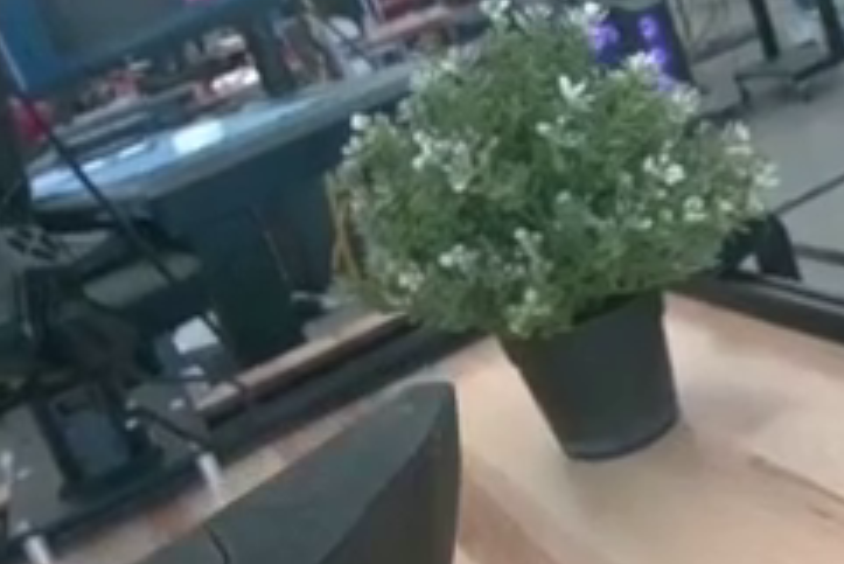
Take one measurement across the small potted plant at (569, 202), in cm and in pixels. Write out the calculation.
Actual size: about 14.6 cm
Endpoints: (471, 331), (665, 78)
Apparent size = sqrt((665 - 471)^2 + (331 - 78)^2) = 319 px
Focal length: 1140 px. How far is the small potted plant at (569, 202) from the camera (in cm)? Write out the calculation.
Distance = focal length * actual size / apparent size = 1140 * 14.6 / 319 = 52.2 cm
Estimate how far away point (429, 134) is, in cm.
50.1
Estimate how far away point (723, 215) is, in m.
0.510
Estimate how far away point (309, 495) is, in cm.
7.9
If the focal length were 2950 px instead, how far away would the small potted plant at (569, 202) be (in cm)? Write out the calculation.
Distance = focal length * actual size / apparent size = 2950 * 14.6 / 319 = 135.0 cm
